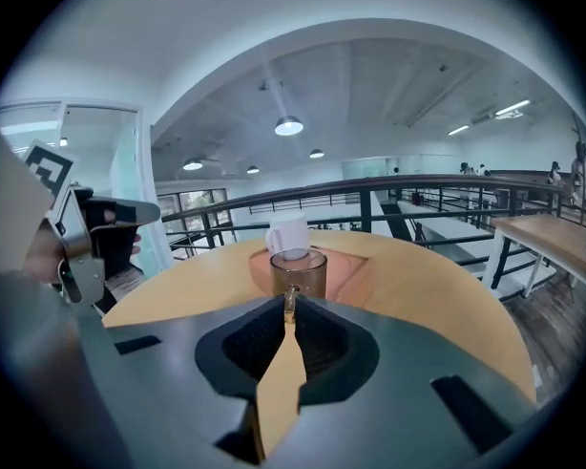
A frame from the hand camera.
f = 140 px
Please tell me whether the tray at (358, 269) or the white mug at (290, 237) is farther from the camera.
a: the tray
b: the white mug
b
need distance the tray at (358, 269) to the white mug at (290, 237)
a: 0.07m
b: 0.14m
b
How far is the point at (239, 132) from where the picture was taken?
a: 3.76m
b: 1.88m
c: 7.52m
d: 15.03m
a
